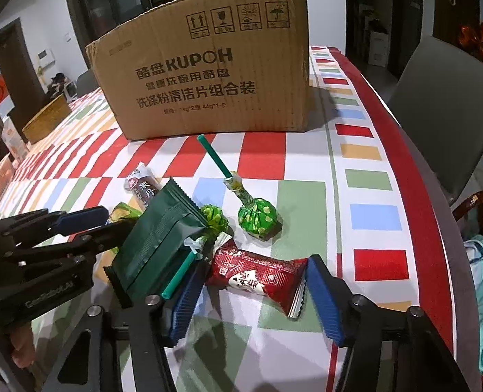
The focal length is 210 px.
Pixel (193,362) or pixel (282,183): which one is farther away from the camera? Use a full sentence.
=> Looking at pixel (193,362) and pixel (282,183), the one further back is pixel (282,183).
Could you figure out which of pixel (345,136) and the red foil candy wrapper at pixel (256,274) is farther away? Use a full sentence.
=> Depth comparison of pixel (345,136) and the red foil candy wrapper at pixel (256,274): the farther is pixel (345,136).
For this photo, is pixel (354,202) or pixel (247,83) closer to the camera? Use a full sentence.
=> In the comparison between pixel (354,202) and pixel (247,83), the closer to the camera is pixel (354,202).
